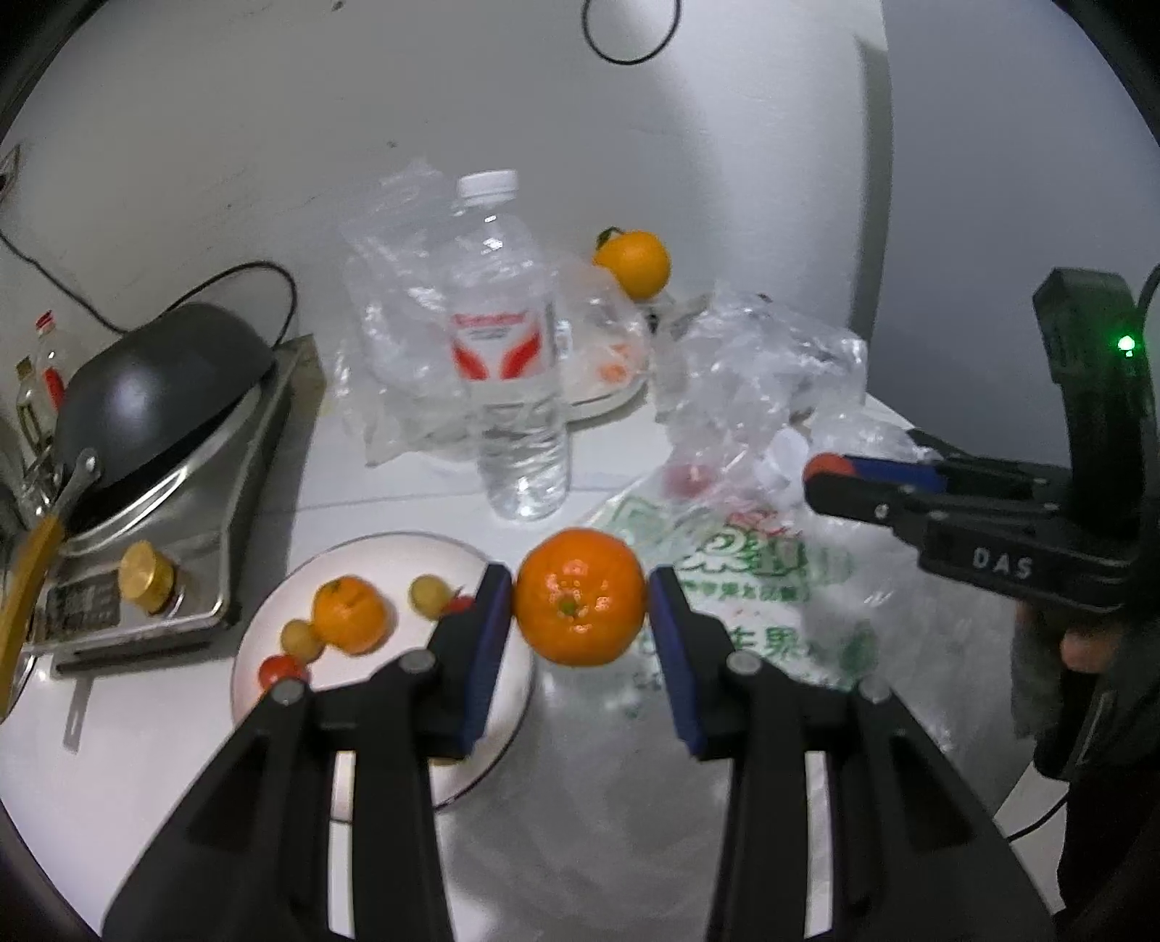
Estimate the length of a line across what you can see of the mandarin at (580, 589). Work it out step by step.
Real span ≈ 3.9 cm
Opposite edges: (580, 528), (580, 667)
Span in pixels = 667 − 528 = 139 px
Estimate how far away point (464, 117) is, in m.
0.410
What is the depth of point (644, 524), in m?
0.278
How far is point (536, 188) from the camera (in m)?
0.496
